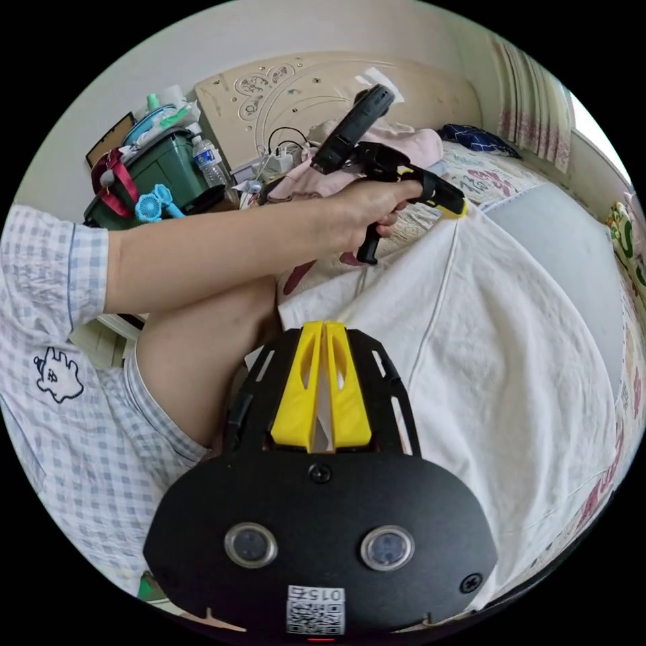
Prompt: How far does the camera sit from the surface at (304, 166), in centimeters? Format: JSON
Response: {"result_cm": 59.1}

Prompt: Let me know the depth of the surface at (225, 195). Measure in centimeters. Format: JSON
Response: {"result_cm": 82.5}

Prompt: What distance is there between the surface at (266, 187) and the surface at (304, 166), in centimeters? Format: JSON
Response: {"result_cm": 18.6}

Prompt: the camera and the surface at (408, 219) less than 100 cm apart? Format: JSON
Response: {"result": true}

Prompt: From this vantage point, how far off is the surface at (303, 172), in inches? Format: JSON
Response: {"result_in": 22.6}

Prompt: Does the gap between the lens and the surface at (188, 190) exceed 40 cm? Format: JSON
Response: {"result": true}

